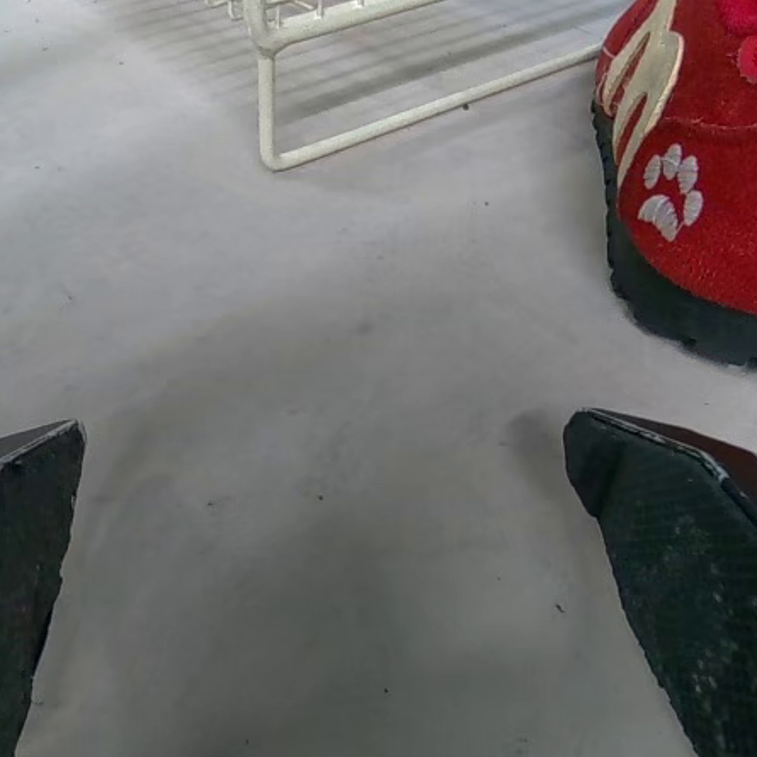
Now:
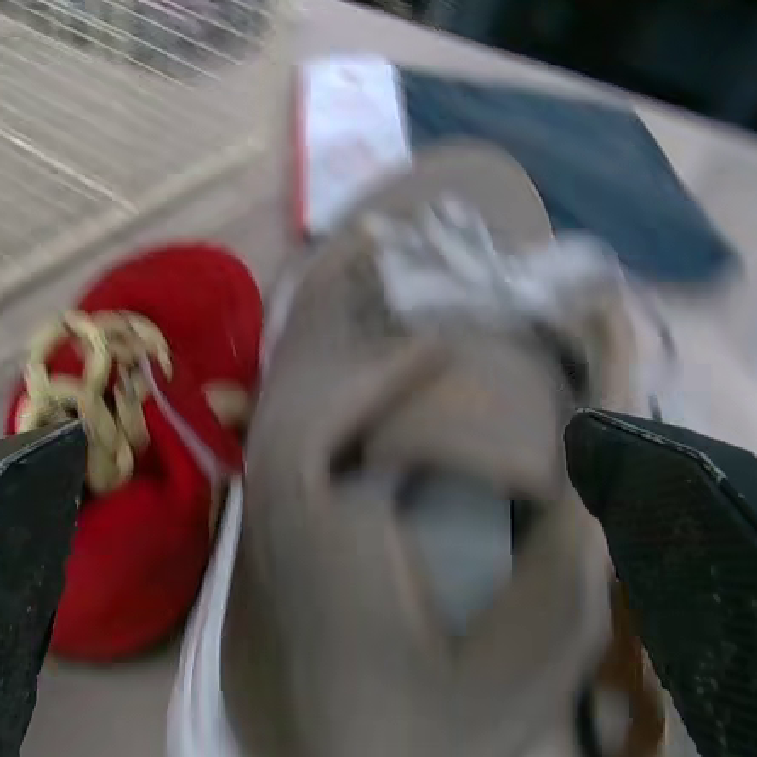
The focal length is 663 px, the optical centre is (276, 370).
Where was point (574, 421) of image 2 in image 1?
on the gripper
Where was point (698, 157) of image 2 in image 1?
out of view
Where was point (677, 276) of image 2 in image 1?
out of view
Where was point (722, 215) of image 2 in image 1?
out of view
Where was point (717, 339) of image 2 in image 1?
out of view
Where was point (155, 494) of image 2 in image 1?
out of view
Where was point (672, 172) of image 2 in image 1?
out of view
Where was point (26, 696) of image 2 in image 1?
on the gripper
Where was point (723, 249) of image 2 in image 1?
out of view
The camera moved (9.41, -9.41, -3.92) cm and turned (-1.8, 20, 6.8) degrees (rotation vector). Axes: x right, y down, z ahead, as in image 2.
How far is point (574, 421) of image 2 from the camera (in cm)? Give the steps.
In image 1: it moves with the camera, so can't triangulate
Depth ~ 10.0 cm
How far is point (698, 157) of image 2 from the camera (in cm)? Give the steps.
In image 1: out of view, so can't triangulate
Depth ~ 44.4 cm
